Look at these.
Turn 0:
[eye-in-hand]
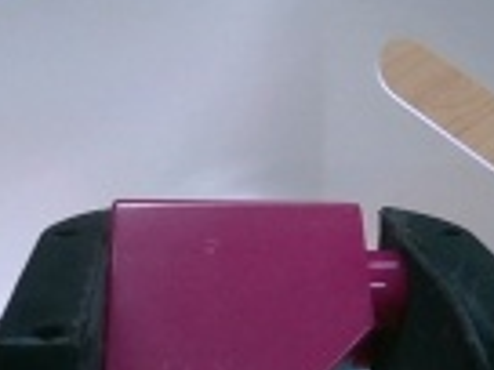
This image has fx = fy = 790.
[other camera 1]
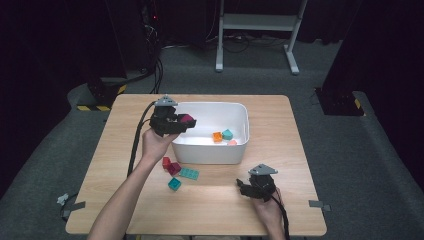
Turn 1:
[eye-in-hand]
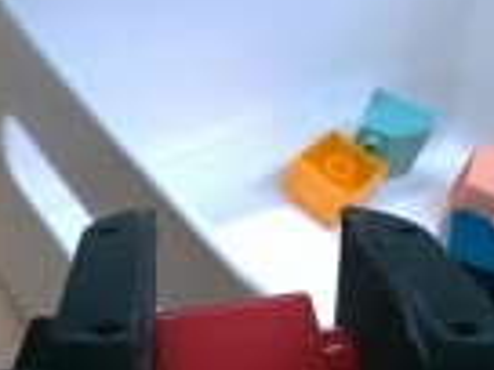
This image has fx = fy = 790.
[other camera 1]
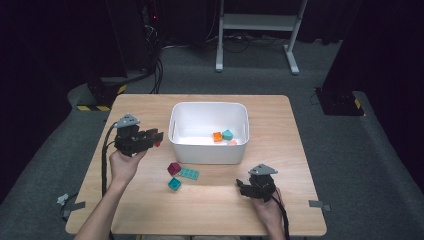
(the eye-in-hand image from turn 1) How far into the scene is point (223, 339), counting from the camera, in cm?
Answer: 9.5 cm
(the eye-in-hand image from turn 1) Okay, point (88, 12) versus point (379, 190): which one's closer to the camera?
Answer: Point (88, 12)
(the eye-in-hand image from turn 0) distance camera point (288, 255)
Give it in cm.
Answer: 10.2 cm
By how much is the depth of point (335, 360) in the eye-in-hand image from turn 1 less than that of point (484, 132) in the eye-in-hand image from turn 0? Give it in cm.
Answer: 34.9 cm
